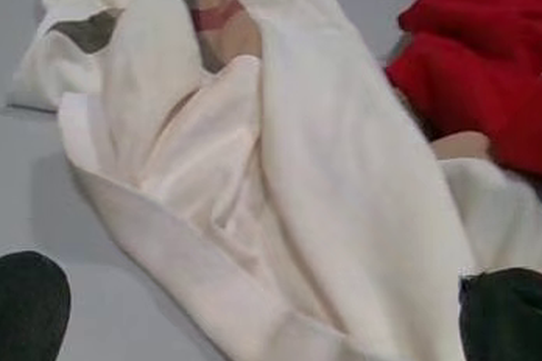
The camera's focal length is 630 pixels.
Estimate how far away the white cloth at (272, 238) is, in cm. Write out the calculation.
True size ≈ 12.1 cm
Edges: (189, 313), (409, 117)
Size in the image = √((409 − 189)² + (313 − 117)²) = 295 px
Distance = focal length × true size ÷ size in the image = 630 × 12.1 ÷ 295 = 25.8 cm
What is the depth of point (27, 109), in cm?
36.7
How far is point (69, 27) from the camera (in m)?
0.38
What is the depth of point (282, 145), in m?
0.27
